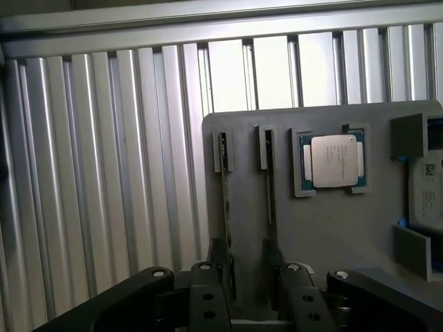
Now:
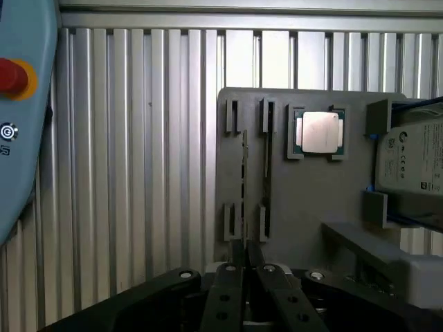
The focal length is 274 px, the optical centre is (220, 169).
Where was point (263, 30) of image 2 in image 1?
[254, 38]
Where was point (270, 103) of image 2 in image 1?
[267, 131]
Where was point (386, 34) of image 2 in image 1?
[410, 27]
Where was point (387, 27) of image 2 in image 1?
[411, 17]
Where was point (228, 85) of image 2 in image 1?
[215, 109]
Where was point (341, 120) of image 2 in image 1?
[360, 143]
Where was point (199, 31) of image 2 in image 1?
[174, 47]
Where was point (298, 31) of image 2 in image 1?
[298, 34]
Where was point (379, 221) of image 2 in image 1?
[421, 271]
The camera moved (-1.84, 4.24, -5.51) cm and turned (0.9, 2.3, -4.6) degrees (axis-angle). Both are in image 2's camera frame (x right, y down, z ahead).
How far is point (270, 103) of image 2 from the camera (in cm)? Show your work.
In image 1: (267, 131)
Lens distortion: small
Corrected for the turn = (267, 131) rotated by (-0.9, -2.3, 4.6) degrees = (258, 139)
Shift in y = 139 − 103 = 36 px
Pixels from centre = 139 − 169 = -30 px
Depth = (focal length × move down − pixels from centre × move ahead) ÷ shift = (274 × 4.24 − (-30) × (-5.51)) ÷ 36 = (1161.76 − 165.3) ÷ 36 = 996.46 ÷ 36 = 27.7 cm
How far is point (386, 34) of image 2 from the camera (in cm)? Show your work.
In image 1: (410, 27)
Lens distortion: small
Corrected for the turn = (410, 27) rotated by (-0.9, -2.3, 4.6) degrees = (403, 51)
Shift in x = 403 − 386 = 17 px
Pixels from centre = 403 − 220 = 183 px
Depth = (focal length × move right − pixels from centre × move ahead) ÷ shift = (274 × (-1.84) − 183 × (-5.51)) ÷ 17 = (-504.16 − (-1008.33)) ÷ 17 = 504.17 ÷ 17 = 29.7 cm
